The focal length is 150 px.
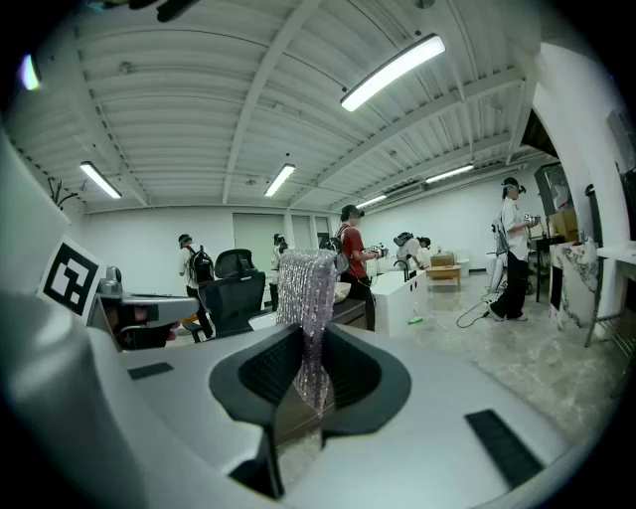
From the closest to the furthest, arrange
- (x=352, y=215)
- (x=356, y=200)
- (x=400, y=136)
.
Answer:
(x=352, y=215), (x=400, y=136), (x=356, y=200)

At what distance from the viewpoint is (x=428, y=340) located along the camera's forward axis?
1.283 metres

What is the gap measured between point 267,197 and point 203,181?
1.761 meters

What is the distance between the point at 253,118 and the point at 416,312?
344.4cm

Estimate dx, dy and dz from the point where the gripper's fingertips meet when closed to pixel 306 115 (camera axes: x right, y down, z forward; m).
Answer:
(-0.132, -1.794, 1.449)

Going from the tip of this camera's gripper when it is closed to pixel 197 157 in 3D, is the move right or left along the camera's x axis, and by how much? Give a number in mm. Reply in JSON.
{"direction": "left", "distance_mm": 1898}

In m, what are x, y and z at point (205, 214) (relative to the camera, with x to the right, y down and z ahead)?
(-2.747, -0.880, 3.124)

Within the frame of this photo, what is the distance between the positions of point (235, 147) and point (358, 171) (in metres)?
2.606

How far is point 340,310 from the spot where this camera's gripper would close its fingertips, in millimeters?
753

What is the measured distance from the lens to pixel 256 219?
158.97 inches

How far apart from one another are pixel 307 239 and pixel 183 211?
143.97 inches

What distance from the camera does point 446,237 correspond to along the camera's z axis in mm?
3540

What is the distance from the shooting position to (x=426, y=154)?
2.445 meters

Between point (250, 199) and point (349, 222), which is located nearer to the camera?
point (349, 222)

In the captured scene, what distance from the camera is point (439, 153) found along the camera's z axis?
235.1 centimetres

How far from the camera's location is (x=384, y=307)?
4.916ft

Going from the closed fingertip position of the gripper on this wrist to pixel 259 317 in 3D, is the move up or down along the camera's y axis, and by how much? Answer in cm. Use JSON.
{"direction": "down", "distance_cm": 36.0}

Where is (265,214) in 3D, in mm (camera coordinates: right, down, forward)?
(-1514, -1056, 4214)

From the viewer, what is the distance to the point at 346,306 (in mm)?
839

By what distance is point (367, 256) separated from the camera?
147.3cm

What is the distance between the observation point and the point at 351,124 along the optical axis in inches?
69.92

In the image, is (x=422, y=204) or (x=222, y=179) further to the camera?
(x=422, y=204)

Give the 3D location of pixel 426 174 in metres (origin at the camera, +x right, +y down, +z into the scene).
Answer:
(2.937, -2.032, 3.246)

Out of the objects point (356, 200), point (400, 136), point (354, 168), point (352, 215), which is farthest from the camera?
point (356, 200)

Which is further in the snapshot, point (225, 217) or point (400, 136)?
point (225, 217)

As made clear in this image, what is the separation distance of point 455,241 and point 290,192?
15.861 feet

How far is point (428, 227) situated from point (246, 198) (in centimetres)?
531.3
